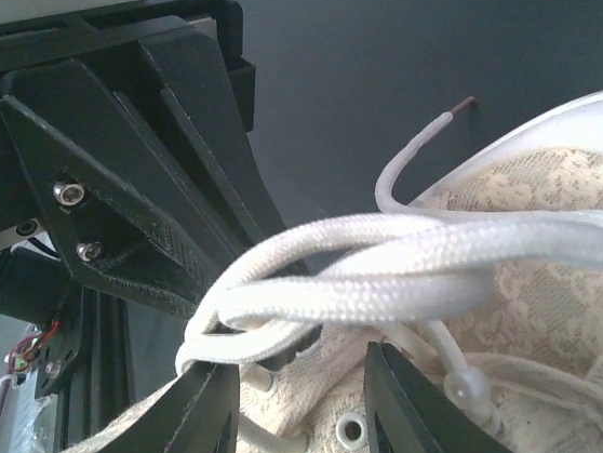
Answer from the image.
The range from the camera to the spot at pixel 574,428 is 8 centimetres.
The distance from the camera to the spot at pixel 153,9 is 12 centimetres.
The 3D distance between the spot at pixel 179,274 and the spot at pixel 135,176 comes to 3 centimetres.
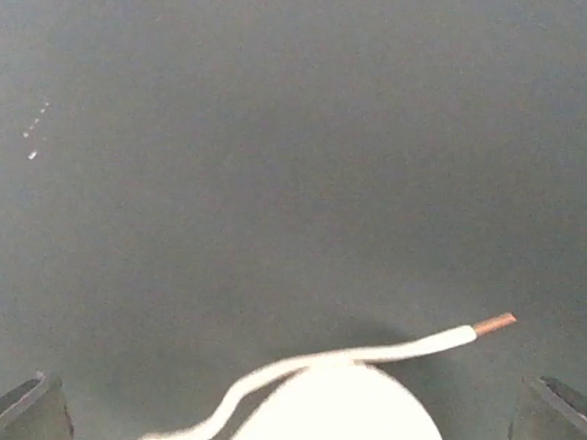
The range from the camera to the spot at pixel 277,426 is 22 centimetres.
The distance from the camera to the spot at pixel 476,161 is 29 centimetres.
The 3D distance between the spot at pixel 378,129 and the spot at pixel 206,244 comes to 12 centimetres.
